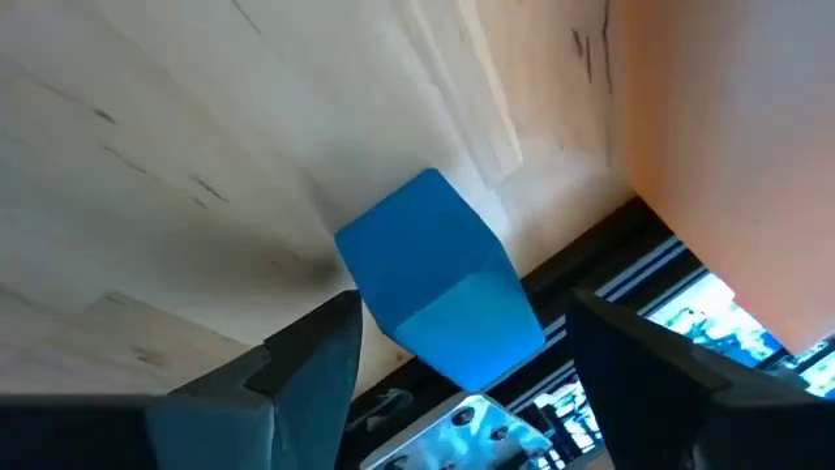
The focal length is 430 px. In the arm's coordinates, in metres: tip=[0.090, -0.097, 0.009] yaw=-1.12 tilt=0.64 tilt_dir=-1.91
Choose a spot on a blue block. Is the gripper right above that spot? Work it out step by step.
Blue block: pixel (442, 280)
Spot straight below the gripper: (462, 309)
Gap right in the picture ≈ -0.011 m
Gap up in the picture ≈ 0.024 m
Picture right, in the arm's axes = (cos(yaw), sin(yaw)) = (cos(-1.12), sin(-1.12)) = (0.436, -0.900)
Picture up, in the arm's axes = (-sin(yaw), cos(yaw)) = (0.900, 0.436)
Move = gap right × picture right + gap up × picture up = -0.011 × (0.436, -0.900) + 0.024 × (0.900, 0.436) = (0.017, 0.020) m
New position = tip + move = (0.090, -0.097) + (0.017, 0.020) = (0.107, -0.077) m
Distance to move = √(0.017² + 0.020²) = 0.026 m
Lined up (within 0.02 m)? 0.026 ≥ 0.02, so no
